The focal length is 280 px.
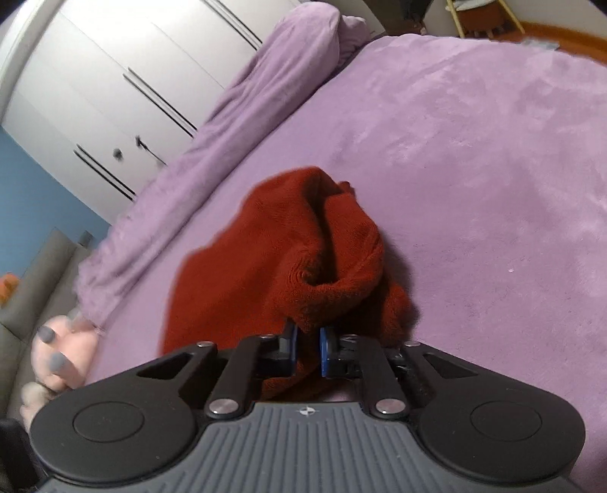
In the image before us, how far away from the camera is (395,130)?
269mm

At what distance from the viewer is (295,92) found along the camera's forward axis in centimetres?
57.7

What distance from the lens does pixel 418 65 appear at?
12.84 inches

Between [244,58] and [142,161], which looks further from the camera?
[142,161]

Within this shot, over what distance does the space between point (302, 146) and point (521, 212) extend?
1.165 ft

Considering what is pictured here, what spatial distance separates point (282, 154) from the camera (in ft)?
1.527

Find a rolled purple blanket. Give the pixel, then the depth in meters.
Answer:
(227,113), 0.736 meters

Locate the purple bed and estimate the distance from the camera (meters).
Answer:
[474, 159], 0.178 meters

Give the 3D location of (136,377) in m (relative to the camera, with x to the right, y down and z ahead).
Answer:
(-0.045, 0.032, 0.060)

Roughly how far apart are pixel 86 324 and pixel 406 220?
1138 mm

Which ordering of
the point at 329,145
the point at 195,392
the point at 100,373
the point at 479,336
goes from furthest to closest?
the point at 100,373 > the point at 329,145 > the point at 479,336 > the point at 195,392

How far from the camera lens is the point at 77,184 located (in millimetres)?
1834

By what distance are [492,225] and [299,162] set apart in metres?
0.302

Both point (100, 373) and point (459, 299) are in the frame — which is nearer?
point (459, 299)

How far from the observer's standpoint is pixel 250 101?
0.647 m

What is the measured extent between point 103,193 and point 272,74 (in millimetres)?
2176

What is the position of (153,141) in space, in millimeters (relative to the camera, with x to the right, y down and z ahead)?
(-1183, -897, 1809)

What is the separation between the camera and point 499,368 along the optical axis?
0.330ft

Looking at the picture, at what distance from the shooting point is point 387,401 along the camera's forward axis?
0.057 m

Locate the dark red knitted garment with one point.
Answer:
(265, 261)
